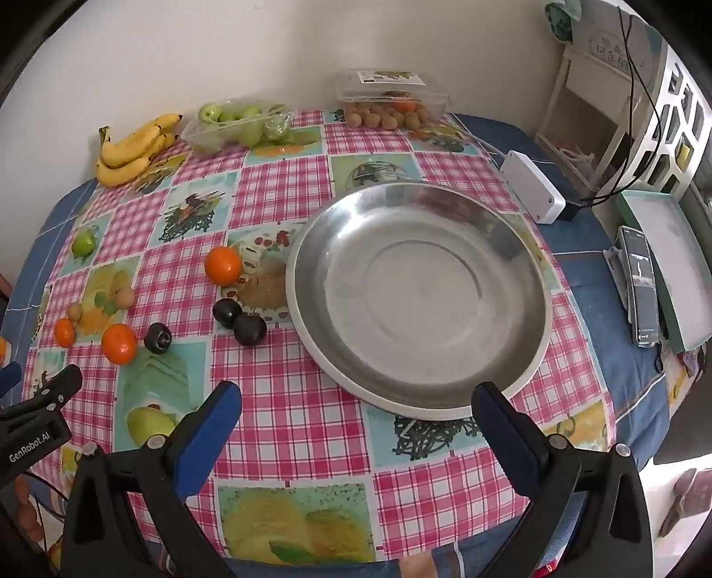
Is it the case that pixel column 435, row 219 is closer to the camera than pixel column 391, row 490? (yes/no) no
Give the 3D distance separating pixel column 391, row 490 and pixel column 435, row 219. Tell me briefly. Straight line: 0.261m.
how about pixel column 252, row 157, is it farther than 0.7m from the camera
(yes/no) no
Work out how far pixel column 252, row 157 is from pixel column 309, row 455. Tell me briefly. Somewhere around 0.386m.
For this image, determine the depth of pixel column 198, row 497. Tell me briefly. Somewhere near 0.150m.
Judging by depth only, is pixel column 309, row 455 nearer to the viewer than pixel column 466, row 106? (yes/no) yes
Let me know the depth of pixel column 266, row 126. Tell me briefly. Depth: 0.329m.
